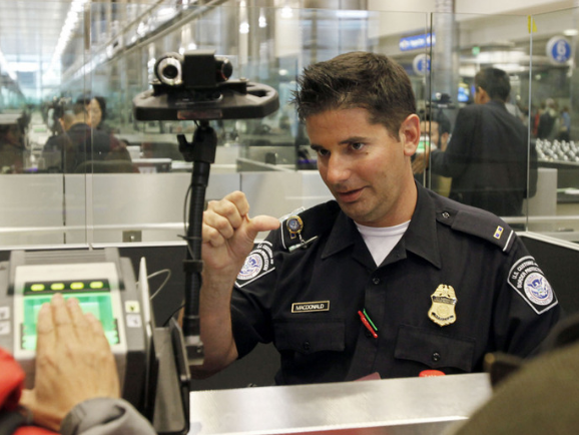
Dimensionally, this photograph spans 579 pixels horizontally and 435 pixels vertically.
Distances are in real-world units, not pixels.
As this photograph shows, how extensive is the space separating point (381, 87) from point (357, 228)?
1.08 ft

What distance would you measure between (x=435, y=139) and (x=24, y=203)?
8.13 feet

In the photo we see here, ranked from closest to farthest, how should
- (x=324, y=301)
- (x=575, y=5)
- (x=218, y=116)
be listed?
(x=218, y=116) < (x=324, y=301) < (x=575, y=5)

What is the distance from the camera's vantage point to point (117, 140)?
4.40 meters

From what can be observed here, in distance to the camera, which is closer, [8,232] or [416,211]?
[416,211]

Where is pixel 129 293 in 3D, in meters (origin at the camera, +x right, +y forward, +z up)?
(-0.19, 0.95, -0.09)

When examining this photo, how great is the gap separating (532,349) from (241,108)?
0.92m

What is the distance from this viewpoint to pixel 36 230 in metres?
4.42

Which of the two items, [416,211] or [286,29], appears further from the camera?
[286,29]

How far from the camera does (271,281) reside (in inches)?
72.6

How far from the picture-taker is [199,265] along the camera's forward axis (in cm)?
109

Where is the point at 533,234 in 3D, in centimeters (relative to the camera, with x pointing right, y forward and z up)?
(129, 411, -9)

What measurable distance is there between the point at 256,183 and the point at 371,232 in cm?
285

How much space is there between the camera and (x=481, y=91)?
4951mm

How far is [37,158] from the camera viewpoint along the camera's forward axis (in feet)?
14.5

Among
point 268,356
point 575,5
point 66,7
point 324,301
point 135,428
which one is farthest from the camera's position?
point 575,5

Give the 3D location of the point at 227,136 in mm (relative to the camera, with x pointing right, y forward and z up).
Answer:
(-386, 4915, 506)

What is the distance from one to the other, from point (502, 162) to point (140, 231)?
89.0 inches

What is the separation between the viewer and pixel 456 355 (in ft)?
5.42

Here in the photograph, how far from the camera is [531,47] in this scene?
4.87 meters

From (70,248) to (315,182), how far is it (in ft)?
5.19

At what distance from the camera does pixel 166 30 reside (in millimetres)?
4617

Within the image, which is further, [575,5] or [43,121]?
[575,5]
